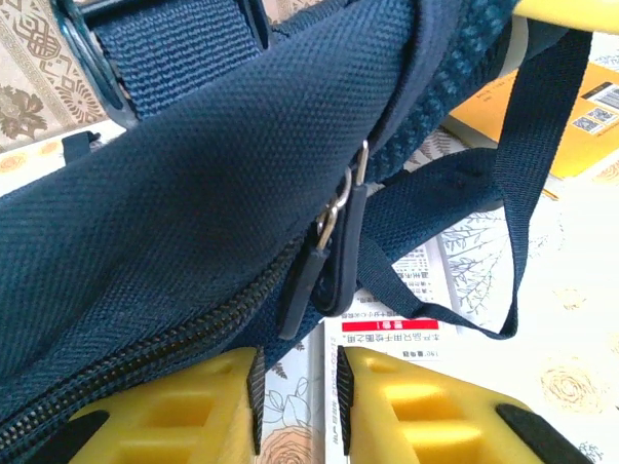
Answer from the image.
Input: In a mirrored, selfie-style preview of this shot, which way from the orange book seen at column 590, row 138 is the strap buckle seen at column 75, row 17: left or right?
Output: right
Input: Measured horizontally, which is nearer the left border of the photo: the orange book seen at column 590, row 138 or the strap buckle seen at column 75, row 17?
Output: the strap buckle
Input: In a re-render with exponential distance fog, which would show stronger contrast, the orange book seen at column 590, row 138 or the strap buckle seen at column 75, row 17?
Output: the strap buckle
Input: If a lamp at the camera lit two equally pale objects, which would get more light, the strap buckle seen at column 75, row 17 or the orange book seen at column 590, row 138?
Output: the strap buckle
